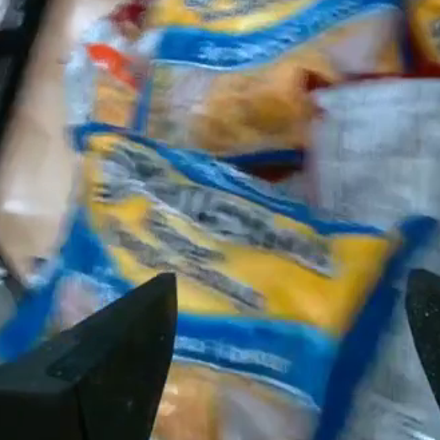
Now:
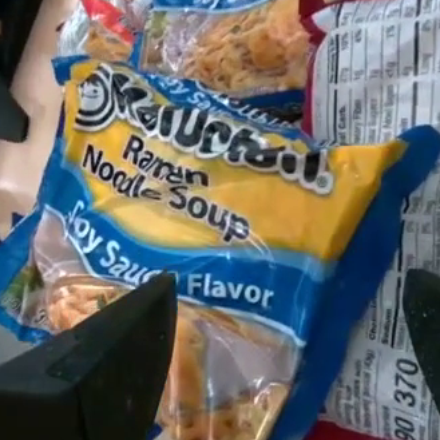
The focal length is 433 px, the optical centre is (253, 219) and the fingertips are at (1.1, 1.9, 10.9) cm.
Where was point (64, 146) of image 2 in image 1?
[88, 216]
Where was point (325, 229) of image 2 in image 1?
[333, 306]
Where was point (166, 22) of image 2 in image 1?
[171, 75]
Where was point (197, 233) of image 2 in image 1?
[216, 302]
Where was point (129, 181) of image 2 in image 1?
[151, 253]
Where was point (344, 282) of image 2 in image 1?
[355, 350]
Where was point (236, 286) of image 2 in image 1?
[253, 353]
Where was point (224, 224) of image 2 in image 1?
[240, 296]
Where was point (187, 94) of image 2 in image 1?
[202, 170]
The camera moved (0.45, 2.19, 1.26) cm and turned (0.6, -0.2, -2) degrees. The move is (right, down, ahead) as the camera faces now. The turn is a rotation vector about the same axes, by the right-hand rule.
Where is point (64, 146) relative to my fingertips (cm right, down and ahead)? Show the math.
In image 1: (88, 216)
Lens distortion: small
Corrected for the turn = (88, 216) rotated by (-0.6, 0.2, 2) degrees = (90, 215)
Shift in y = 215 - 146 = 69 px
Pixels from centre = 215 - 219 = -4 px
Depth = (focal length * move down - pixels from centre * move ahead) / shift = (433 * 2.19 - (-4) * 1.26) / 69 = (948.27 - (-5.04)) / 69 = 953.31 / 69 = 13.8 cm
Right of the camera = (x - centre x) * depth / focal length = (64 - 253) * 13.8 / 433 = -6.0 cm
Down from the camera = (y - centre y) * depth / focal length = (146 - 219) * 13.8 / 433 = -2.3 cm
From the fingertips = (right, down, depth) - fingertips = (-6.0, -2.3, 13.8) - (1.1, 1.9, 10.9) = (-7.1, -4.2, 2.9) cm
Would closing now pinch that exact spot? no
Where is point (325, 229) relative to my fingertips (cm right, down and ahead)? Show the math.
In image 1: (333, 306)
Lens distortion: small
Corrected for the turn = (333, 306) rotated by (-0.6, 0.2, 2) degrees = (332, 314)
Shift in y = 314 - 229 = 85 px
Pixels from centre = 314 - 219 = 95 px
Depth = (focal length * move down - pixels from centre * move ahead) / shift = (433 * 2.19 - 95 * 1.26) / 85 = (948.27 - 119.7) / 85 = 828.57 / 85 = 9.7 cm
Right of the camera = (x - centre x) * depth / focal length = (325 - 253) * 9.7 / 433 = 1.6 cm
Down from the camera = (y - centre y) * depth / focal length = (229 - 219) * 9.7 / 433 = 0.2 cm
From the fingertips = (right, down, depth) - fingertips = (1.6, 0.2, 9.7) - (1.1, 1.9, 10.9) = (0.5, -1.7, -1.2) cm
Would closing now pinch that exact spot? no
